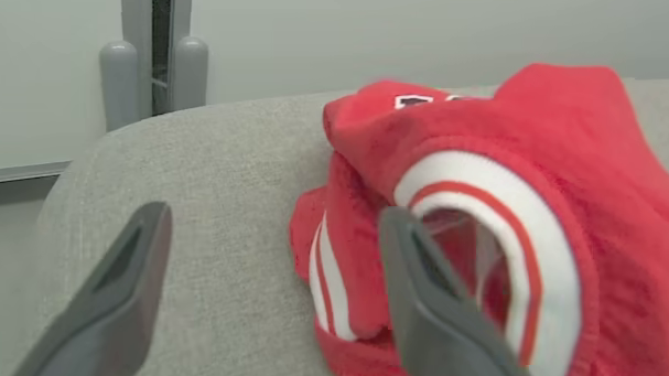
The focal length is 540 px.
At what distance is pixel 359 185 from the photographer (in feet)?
0.703

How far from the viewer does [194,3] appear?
570 millimetres

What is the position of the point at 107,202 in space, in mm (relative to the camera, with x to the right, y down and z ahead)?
(-116, 7, 264)

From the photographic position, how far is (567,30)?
842mm

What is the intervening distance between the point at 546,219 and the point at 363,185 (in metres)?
0.090

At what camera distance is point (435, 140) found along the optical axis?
0.147 m

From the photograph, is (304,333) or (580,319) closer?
(580,319)

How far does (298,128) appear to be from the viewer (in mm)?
318

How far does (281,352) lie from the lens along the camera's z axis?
20.2 cm

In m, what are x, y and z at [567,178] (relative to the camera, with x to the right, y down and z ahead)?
(0.056, -0.002, 0.136)

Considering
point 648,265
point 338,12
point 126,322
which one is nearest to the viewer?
point 126,322

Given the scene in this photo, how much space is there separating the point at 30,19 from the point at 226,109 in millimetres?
303

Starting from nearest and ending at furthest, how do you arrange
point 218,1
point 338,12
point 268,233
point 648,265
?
point 648,265 → point 268,233 → point 218,1 → point 338,12

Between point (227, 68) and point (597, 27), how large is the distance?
1.919 ft

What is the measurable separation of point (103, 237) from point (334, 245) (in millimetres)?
120

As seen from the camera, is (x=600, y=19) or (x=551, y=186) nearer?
(x=551, y=186)

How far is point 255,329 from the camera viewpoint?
209mm

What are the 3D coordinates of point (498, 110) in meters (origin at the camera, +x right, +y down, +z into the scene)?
(0.042, -0.020, 0.145)

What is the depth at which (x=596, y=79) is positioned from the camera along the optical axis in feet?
0.555

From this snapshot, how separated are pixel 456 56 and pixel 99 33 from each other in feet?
1.593

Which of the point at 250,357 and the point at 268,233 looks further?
the point at 268,233

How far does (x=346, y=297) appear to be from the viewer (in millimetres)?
190

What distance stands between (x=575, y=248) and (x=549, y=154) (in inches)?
0.93
